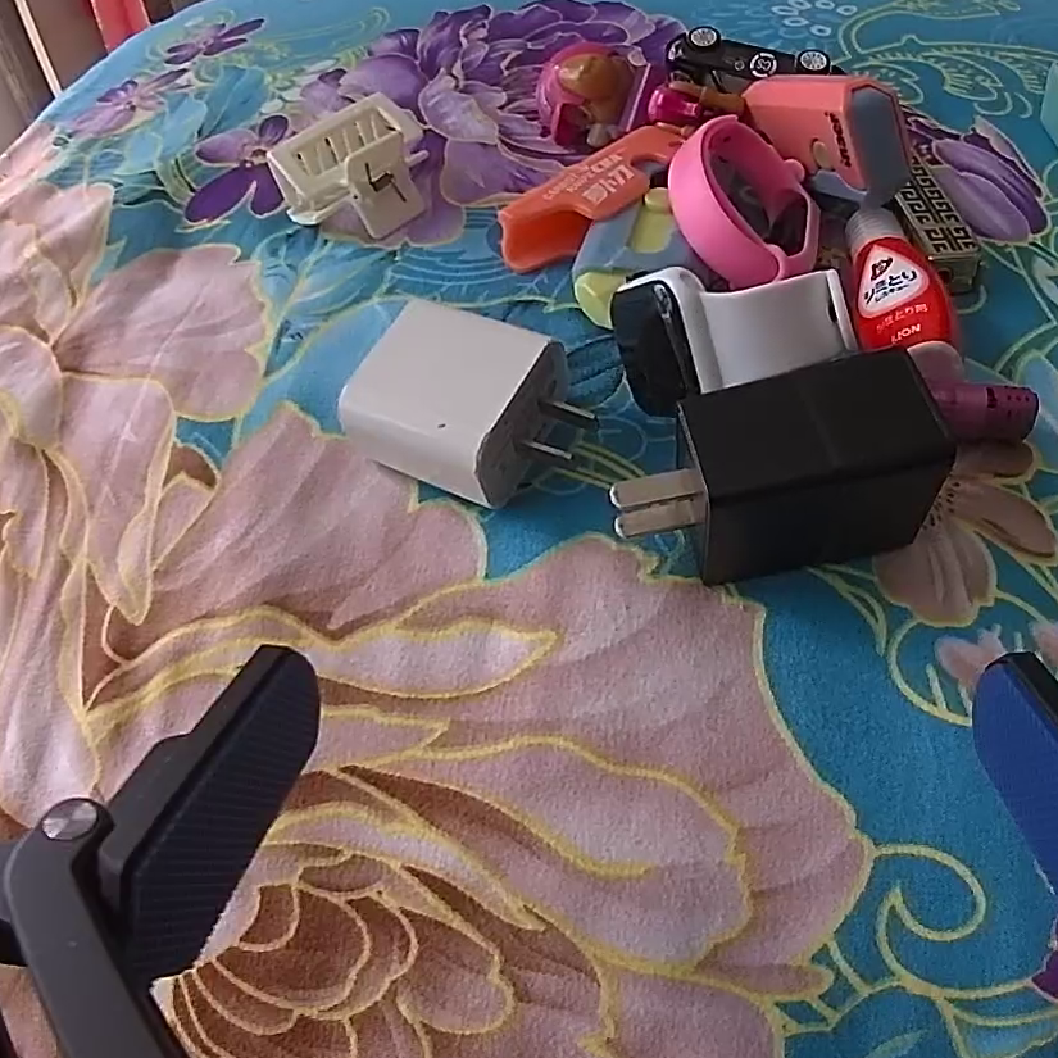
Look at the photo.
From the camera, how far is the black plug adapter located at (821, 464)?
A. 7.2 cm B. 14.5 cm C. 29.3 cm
B. 14.5 cm
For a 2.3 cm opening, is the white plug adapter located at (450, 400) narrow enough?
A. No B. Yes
A. No
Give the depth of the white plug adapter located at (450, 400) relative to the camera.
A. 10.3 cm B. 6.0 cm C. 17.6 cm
C. 17.6 cm
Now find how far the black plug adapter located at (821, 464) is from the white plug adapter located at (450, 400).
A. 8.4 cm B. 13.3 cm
A. 8.4 cm
